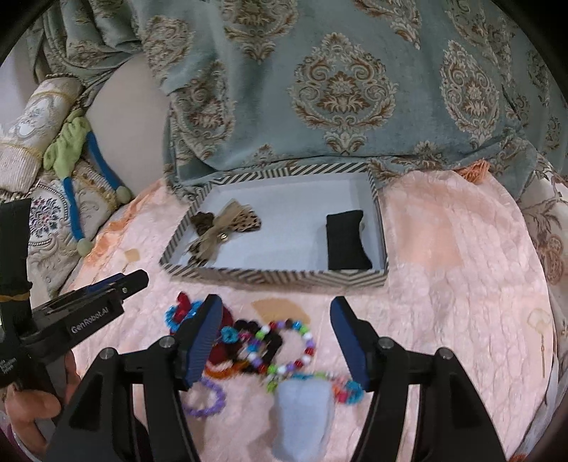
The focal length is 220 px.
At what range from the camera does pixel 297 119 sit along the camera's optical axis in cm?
37.8

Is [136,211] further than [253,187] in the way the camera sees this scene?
Yes

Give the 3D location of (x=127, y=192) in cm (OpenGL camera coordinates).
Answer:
(-59.5, 20.5, -72.4)

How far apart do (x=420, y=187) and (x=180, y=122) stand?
0.507 m

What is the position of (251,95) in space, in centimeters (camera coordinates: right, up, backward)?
(-4.6, 30.1, -37.2)

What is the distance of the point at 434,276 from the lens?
0.700 ft

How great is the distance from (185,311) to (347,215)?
0.246 meters

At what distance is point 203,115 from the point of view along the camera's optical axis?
0.432 m

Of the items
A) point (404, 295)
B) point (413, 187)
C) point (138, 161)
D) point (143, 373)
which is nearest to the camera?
point (143, 373)

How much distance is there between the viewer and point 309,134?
1.248ft

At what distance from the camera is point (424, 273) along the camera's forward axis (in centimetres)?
22.1

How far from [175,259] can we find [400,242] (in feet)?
1.158

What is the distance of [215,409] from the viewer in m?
0.172

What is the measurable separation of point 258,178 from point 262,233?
0.137 metres

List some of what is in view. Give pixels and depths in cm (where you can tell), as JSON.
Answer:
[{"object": "purple bracelet", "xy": [208, 398]}, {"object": "multicolour bead bracelet", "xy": [288, 345]}, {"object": "leopard-print bow", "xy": [220, 227], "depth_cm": 34.0}, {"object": "striped box", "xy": [270, 275], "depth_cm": 25.4}, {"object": "pink cloth", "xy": [462, 267]}, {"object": "teal patterned blanket", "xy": [337, 82], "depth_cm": 31.8}]

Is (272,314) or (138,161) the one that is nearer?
(272,314)

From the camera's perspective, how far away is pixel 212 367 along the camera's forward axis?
0.212 m

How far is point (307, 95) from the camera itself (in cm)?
34.5
